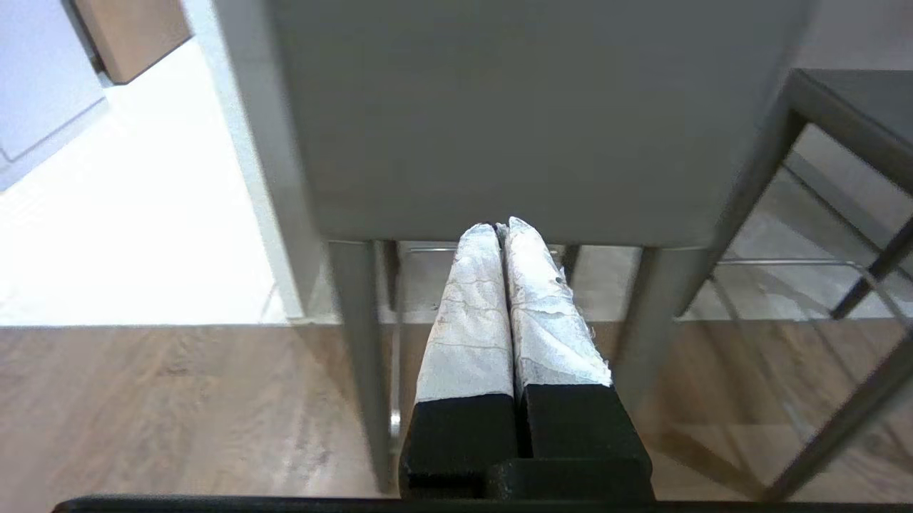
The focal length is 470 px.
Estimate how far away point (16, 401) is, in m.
0.893
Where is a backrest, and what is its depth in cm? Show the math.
Location: (556, 112)
Opposite edges: (295, 123), (757, 123)
Apparent size = 757 - 295 = 462 px
Real size ≈ 35.2 cm
Depth = focal length × real size / apparent size = 470 × 35.2 / 462 = 35.8 cm
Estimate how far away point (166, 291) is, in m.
1.105
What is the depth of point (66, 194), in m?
1.396
